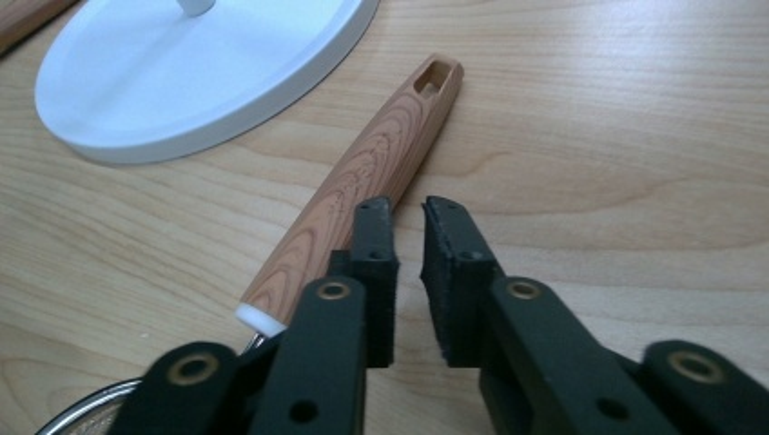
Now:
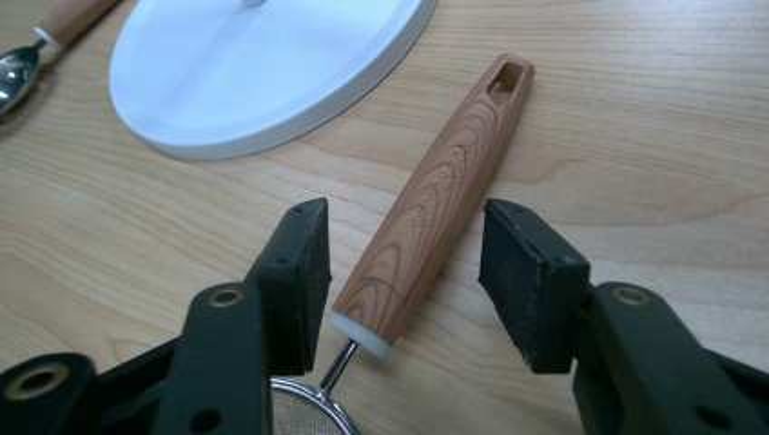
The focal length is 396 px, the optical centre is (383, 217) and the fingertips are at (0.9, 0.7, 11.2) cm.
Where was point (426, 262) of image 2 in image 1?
[344, 247]
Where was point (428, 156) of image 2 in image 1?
[352, 148]
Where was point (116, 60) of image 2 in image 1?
[45, 69]
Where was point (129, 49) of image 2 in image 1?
[60, 58]
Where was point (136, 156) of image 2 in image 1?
[58, 163]
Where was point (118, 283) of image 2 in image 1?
[18, 296]
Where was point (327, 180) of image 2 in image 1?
[256, 180]
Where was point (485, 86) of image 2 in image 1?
[412, 81]
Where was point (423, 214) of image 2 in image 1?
[342, 200]
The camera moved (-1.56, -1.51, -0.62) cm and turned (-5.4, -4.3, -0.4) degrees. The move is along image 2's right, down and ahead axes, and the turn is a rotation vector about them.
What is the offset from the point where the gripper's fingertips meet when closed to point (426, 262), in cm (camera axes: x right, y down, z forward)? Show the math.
Match in image 1: (344, 247)
Lens distortion: small
Without the rotation = (344, 247) rotated by (5.4, 4.3, 0.4) degrees = (374, 209)
Shift in y = 209 - 262 = -53 px
Pixels from centre = 209 - 217 = -8 px
Depth = (focal length * move down - pixels from centre * move ahead) / shift = (396 * (-1.51) - (-8) * (-0.62)) / (-53) = (-597.96 - 4.96) / (-53) = -602.92 / (-53) = 11.4 cm
Right of the camera = (x - centre x) * depth / focal length = (426 - 383) * 11.4 / 396 = 1.2 cm
Down from the camera = (y - centre y) * depth / focal length = (262 - 217) * 11.4 / 396 = 1.3 cm
From the fingertips = (right, down, depth) - fingertips = (1.2, 1.3, 11.4) - (0.9, 0.7, 11.2) = (0.3, 0.6, 0.2) cm
If I closed now, would that point be between the fingertips? yes
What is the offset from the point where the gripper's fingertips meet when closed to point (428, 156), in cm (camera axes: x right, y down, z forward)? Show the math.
Match in image 1: (352, 148)
Lens distortion: small
Without the rotation = (352, 148) rotated by (5.4, 4.3, 0.4) degrees = (382, 109)
Shift in y = 109 - 156 = -47 px
Pixels from centre = 109 - 217 = -108 px
Depth = (focal length * move down - pixels from centre * move ahead) / shift = (396 * (-1.51) - (-108) * (-0.62)) / (-47) = (-597.96 - 66.96) / (-47) = -664.92 / (-47) = 14.1 cm
Right of the camera = (x - centre x) * depth / focal length = (428 - 383) * 14.1 / 396 = 1.6 cm
Down from the camera = (y - centre y) * depth / focal length = (156 - 217) * 14.1 / 396 = -2.2 cm
From the fingertips = (right, down, depth) - fingertips = (1.6, -2.2, 14.1) - (0.9, 0.7, 11.2) = (0.7, -2.9, 2.9) cm
If I closed now, would that point be between the fingertips? no
